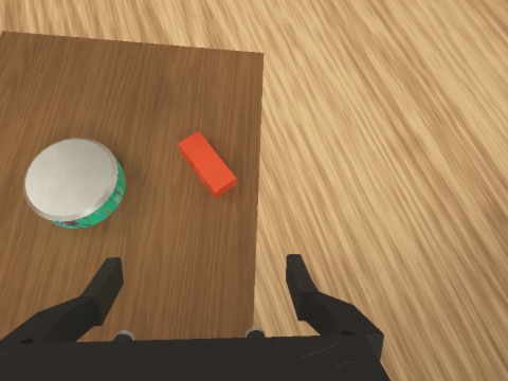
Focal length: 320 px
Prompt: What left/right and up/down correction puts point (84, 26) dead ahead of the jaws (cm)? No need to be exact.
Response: left: 17cm / up: 15cm

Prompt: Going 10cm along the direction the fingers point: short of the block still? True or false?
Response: true

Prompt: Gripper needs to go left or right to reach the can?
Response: left

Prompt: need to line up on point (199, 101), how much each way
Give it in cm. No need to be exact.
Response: left: 2cm / up: 6cm

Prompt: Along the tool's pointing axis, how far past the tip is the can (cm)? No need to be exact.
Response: 16cm

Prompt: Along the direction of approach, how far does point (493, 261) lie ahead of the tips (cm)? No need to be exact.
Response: 15cm

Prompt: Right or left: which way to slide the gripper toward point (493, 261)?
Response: right

